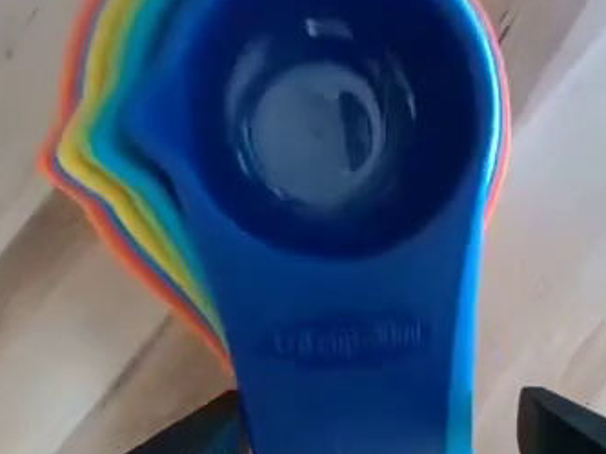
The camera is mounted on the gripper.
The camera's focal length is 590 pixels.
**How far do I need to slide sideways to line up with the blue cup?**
Maybe 0.6 inches left.

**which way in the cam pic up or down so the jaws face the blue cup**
Up, in the camera frame.

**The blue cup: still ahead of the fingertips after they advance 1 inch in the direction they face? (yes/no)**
No

